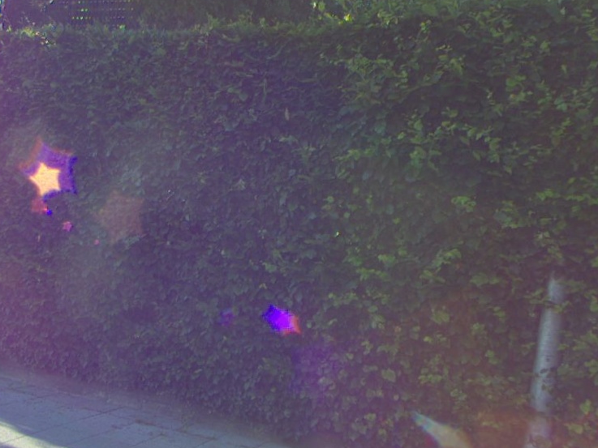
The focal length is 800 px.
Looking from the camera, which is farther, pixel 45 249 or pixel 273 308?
pixel 45 249

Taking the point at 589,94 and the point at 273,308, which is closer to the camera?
the point at 589,94

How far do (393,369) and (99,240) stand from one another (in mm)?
2356

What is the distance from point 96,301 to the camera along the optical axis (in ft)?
20.1

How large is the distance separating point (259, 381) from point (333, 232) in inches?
45.4

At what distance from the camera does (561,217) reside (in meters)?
5.12

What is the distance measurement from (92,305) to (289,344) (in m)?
1.63

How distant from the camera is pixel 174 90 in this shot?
5.88 metres

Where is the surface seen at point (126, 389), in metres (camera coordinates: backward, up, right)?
(-6.14, -1.26, -1.35)

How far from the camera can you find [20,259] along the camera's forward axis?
20.6 feet

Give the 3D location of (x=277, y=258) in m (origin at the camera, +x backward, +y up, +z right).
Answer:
(-5.61, -0.23, -0.16)

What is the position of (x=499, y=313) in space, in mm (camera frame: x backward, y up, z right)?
(-5234, -534, 1178)

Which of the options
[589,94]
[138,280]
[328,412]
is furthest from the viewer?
[138,280]

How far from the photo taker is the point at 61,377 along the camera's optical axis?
6361 mm

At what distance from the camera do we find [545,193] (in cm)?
518

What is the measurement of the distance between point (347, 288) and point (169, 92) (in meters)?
1.88

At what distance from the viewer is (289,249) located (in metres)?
5.59

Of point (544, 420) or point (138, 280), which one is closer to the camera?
point (544, 420)

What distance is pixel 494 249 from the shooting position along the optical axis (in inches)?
206

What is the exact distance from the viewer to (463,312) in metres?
5.36

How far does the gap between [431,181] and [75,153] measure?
2.65m

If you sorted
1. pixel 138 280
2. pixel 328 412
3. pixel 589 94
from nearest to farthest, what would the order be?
1. pixel 589 94
2. pixel 328 412
3. pixel 138 280

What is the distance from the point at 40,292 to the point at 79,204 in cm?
80
